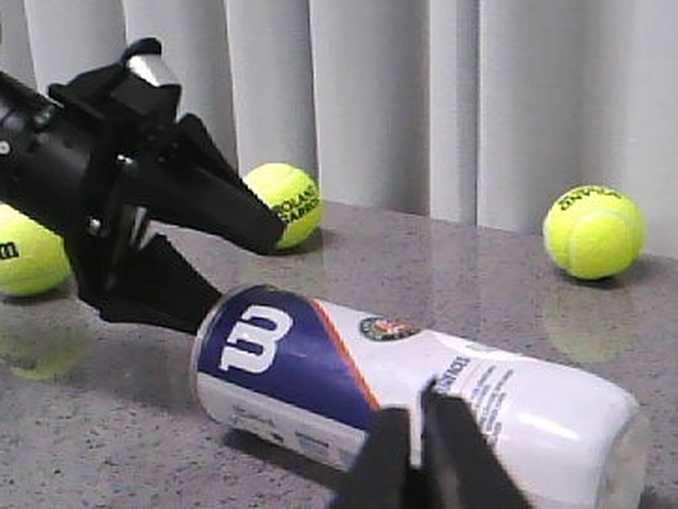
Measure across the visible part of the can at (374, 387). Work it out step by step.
Real size ≈ 21.0 cm
Endpoints: (203, 323), (643, 487)
Size in pixels = √((643 - 203)² + (487 - 323)²) = 470 px
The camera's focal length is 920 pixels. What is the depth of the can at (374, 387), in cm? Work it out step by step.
Distance = focal length · real size / size in pixels = 920 · 21.0 / 470 = 41.1 cm
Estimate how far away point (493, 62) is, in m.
0.719
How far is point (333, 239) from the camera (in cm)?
75.6
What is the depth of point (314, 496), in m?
0.425
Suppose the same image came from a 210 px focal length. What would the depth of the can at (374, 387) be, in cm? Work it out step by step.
Distance = focal length · real size / size in pixels = 210 · 21.0 / 470 = 9.4 cm
